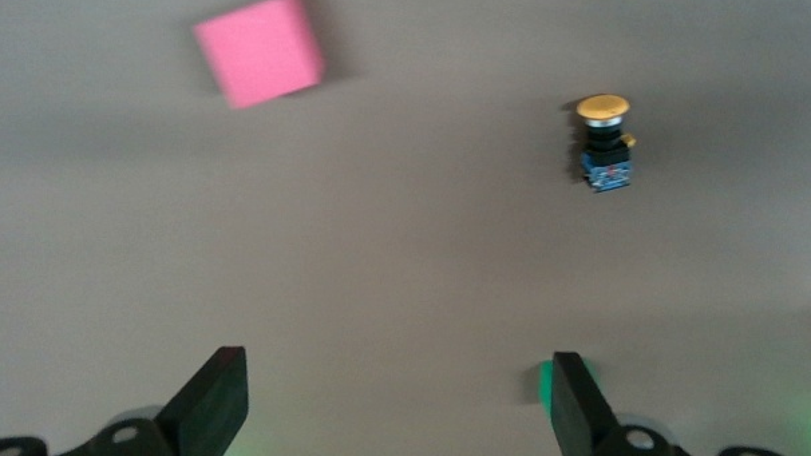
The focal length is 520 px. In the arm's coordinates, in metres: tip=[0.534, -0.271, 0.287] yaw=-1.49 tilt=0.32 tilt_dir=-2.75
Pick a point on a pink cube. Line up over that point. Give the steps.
Pink cube: at (260, 50)
Where the gripper would land: (382, 127)
Offset right in the image ≈ -0.076 m
Offset up in the image ≈ 0.074 m
Image right, in the arm's axes = (cos(yaw), sin(yaw)) = (cos(-1.49), sin(-1.49)) = (0.081, -0.997)
Image up, in the arm's axes = (-sin(yaw), cos(yaw)) = (0.997, 0.081)
Move = offset right · image right + offset up · image up = -0.076 · (0.081, -0.997) + 0.074 · (0.997, 0.081) = (0.068, 0.082) m
Target = tip + move = (0.534, -0.271) + (0.068, 0.082) = (0.602, -0.189) m
Distance to move = √(0.068² + 0.082²) = 0.107 m
Lined up before moving (within 0.02 m)? 0.107 ≥ 0.02, so no
